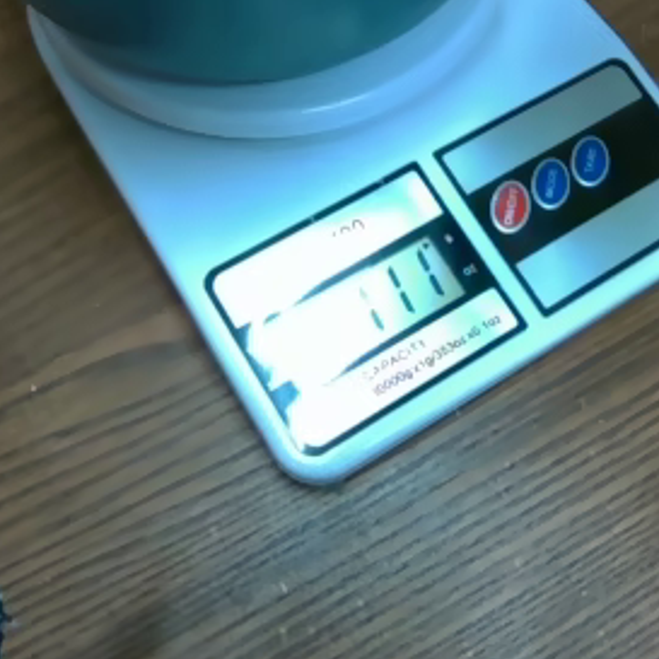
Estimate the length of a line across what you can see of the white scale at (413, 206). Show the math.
Actual span ≈ 14.9 cm
Edge pixels: (162, 260), (587, 5)
Span in pixels = sqrt((587 - 162)^2 + (260 - 5)^2) = 496 px
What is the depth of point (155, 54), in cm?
18.0
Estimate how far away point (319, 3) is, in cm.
16.1
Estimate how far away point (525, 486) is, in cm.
20.8
